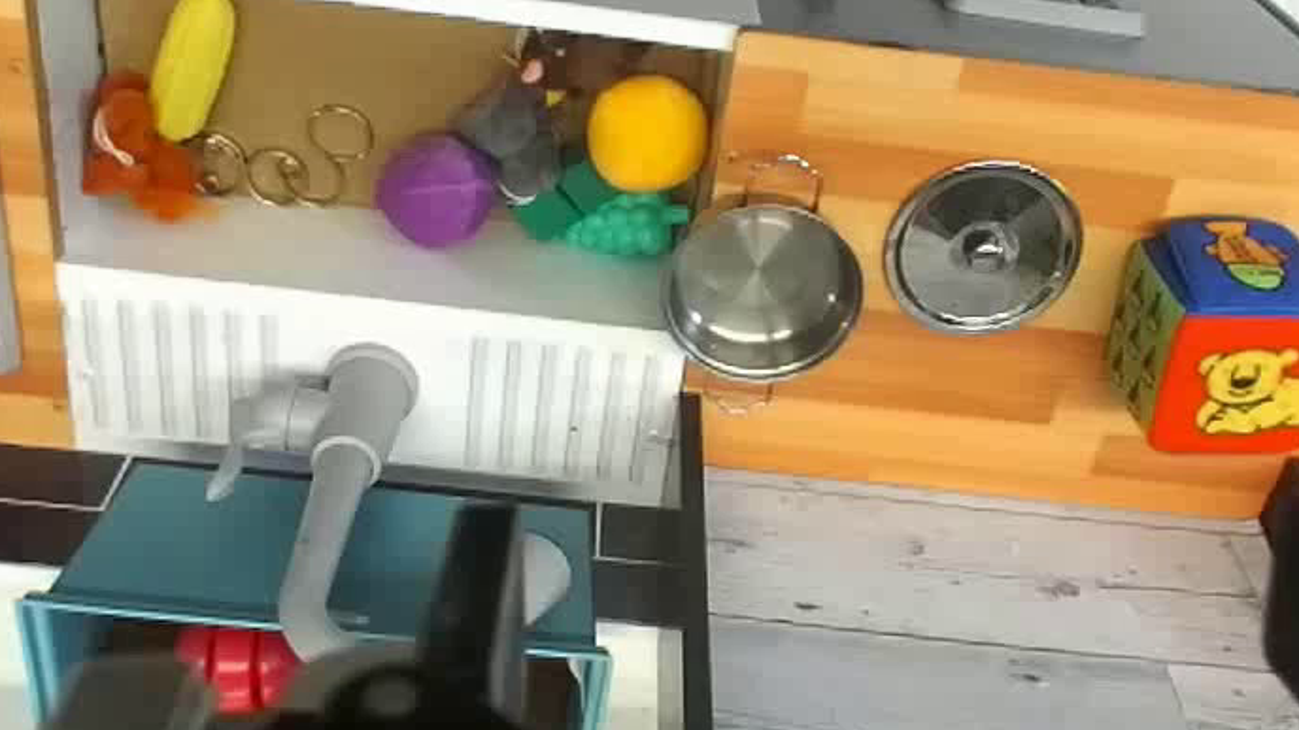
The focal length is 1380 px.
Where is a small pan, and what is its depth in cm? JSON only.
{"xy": [765, 289], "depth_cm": 68.1}
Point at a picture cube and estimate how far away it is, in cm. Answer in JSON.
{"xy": [1228, 334], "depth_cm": 62.2}
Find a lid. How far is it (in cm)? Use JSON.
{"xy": [982, 246], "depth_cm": 67.8}
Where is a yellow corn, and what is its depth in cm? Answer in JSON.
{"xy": [195, 63], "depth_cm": 72.0}
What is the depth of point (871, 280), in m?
0.697
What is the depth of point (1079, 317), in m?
0.706
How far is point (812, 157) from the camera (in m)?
0.666
